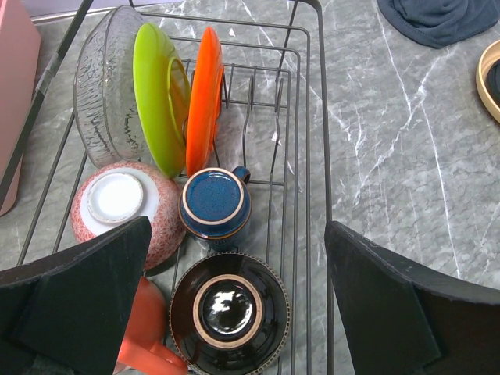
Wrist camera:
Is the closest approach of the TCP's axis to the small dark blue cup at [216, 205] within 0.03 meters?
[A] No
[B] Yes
A
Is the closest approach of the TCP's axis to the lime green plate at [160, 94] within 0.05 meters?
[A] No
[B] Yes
A
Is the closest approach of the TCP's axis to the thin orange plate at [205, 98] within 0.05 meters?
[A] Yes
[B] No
A
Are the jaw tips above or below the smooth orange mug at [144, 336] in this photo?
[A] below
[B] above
B
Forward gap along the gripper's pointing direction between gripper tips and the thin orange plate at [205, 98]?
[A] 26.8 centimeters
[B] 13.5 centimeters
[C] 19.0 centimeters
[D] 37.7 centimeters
B
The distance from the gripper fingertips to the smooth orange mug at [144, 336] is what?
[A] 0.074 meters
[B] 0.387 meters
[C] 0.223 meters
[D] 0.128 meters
D
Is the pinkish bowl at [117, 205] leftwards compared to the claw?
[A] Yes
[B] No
A
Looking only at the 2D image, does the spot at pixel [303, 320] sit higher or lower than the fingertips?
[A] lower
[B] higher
A
